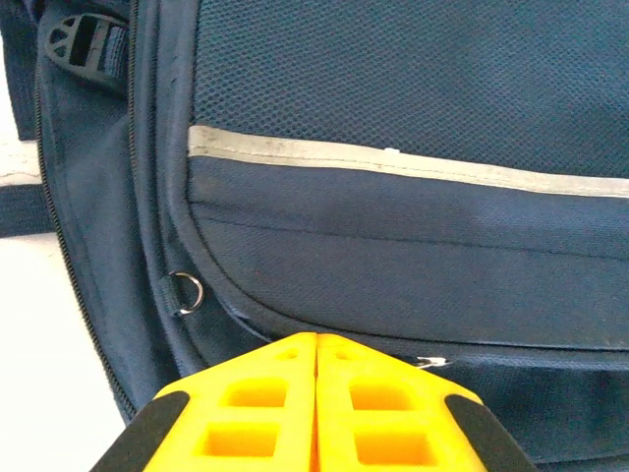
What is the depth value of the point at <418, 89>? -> About 5.1 inches.
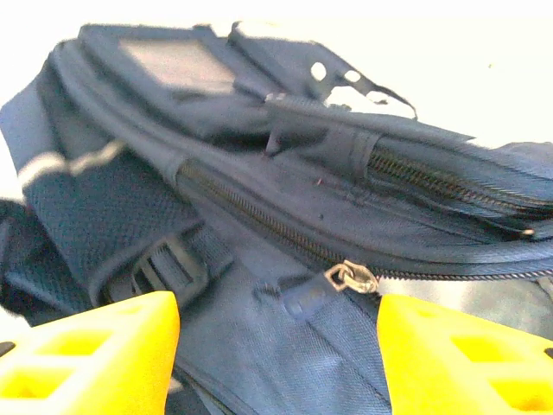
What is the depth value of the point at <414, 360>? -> About 2.9 inches.
